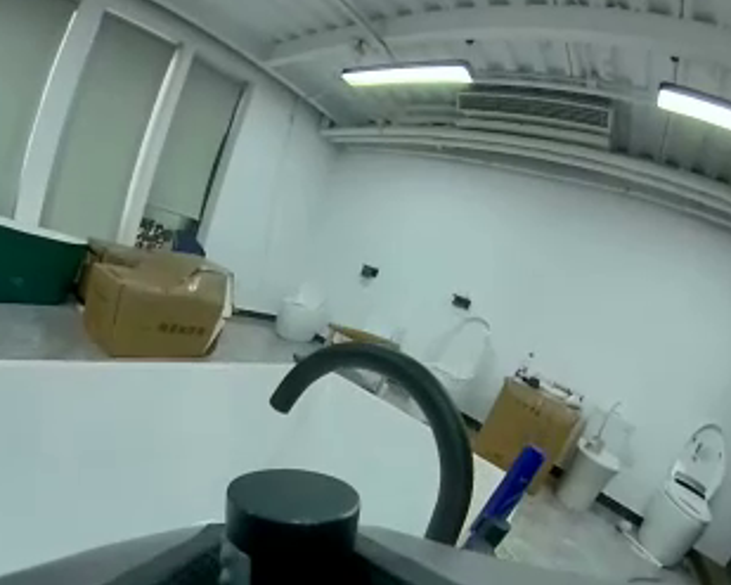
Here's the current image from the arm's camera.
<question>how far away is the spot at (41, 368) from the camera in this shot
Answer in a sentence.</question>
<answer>Looking through the camera, the spot at (41, 368) is about 46.8 cm away.</answer>
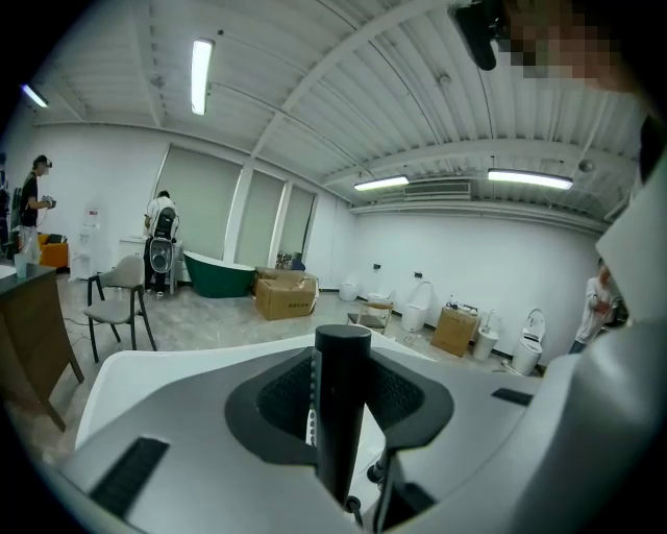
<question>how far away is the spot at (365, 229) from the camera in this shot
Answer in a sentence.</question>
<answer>Looking through the camera, the spot at (365, 229) is about 464.2 cm away.</answer>
